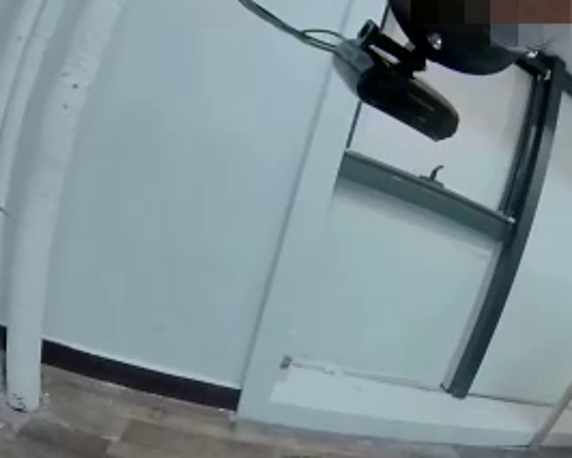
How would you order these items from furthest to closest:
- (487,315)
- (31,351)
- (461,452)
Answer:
(487,315), (461,452), (31,351)

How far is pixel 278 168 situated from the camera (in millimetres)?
893

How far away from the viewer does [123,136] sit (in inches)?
33.14

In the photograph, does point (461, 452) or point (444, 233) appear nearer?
point (461, 452)

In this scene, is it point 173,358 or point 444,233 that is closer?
point 173,358

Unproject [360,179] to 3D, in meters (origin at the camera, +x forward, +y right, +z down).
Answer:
(1.197, 0.270, -0.186)

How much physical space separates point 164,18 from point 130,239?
62.3 cm

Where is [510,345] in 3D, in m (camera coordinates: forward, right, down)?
(1.330, 1.115, 0.530)

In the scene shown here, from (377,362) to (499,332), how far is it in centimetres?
63.9

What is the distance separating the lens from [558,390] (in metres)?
1.396

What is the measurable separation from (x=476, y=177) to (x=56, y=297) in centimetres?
162.3

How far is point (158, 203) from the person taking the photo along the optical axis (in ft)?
2.830

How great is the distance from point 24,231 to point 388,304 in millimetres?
1228

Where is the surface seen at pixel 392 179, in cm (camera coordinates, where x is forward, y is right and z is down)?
(121.3, 39.8, -19.5)

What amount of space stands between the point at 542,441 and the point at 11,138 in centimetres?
216.1

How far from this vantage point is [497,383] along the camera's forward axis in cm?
133.5

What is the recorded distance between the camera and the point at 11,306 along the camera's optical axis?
24.07 inches

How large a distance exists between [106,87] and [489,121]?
1443 mm

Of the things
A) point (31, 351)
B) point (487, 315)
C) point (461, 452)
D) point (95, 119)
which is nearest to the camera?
point (31, 351)

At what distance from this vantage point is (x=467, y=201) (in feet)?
4.122

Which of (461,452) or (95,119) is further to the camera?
(461,452)

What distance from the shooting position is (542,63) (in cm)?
125.3

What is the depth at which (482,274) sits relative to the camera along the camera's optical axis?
4.305 feet
